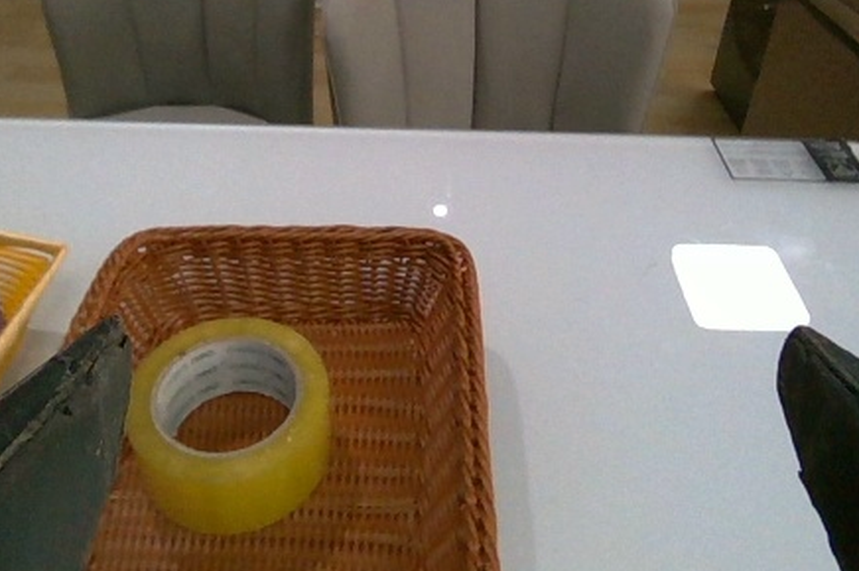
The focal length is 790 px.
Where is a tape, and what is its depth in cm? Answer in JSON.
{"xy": [239, 491], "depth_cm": 40.6}
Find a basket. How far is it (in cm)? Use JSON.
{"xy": [387, 550], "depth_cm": 41.9}
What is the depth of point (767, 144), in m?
0.816
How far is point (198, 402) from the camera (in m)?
0.487
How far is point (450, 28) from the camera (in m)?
1.066
